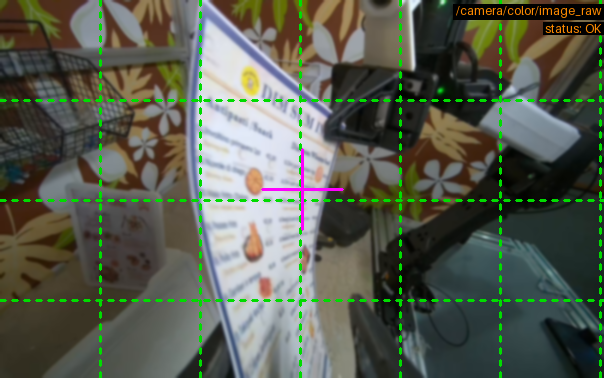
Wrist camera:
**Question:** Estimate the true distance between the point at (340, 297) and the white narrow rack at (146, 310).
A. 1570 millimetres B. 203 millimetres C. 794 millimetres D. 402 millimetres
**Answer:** D

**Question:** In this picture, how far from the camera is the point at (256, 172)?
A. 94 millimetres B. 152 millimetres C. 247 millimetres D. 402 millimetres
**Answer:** A

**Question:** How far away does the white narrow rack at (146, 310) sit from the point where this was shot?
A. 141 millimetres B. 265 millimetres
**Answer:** B

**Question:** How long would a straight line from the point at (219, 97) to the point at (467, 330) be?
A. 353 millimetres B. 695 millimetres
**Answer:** B

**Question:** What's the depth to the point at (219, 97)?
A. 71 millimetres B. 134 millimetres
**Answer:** A

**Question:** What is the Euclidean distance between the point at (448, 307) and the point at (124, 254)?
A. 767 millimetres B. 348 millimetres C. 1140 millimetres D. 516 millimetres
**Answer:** A

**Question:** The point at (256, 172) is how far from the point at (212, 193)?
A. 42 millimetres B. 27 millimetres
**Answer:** B

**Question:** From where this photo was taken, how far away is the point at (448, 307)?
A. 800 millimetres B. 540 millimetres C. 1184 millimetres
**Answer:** B

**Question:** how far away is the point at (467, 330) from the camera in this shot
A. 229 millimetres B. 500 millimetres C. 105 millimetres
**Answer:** B

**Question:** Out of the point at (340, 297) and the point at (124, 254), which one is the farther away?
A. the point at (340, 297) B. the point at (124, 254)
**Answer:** A

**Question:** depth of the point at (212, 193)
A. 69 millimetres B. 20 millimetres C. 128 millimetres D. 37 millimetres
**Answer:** A

